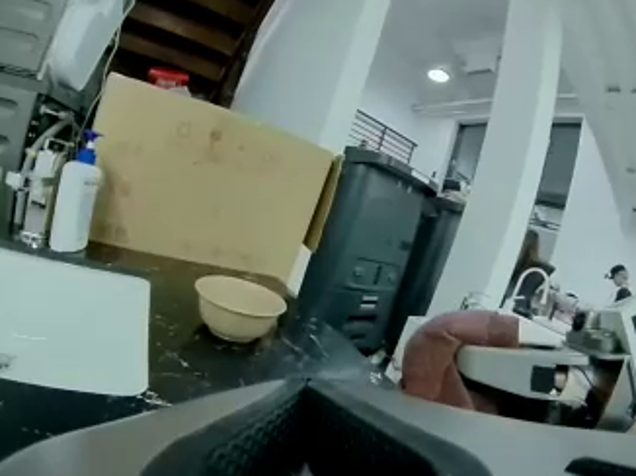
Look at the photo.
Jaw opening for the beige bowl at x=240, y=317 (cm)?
9.3 cm.

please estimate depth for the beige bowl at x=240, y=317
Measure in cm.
32.5 cm.

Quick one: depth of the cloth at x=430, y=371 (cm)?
22.0 cm.

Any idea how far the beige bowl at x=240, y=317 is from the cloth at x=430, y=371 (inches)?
8.0 in.

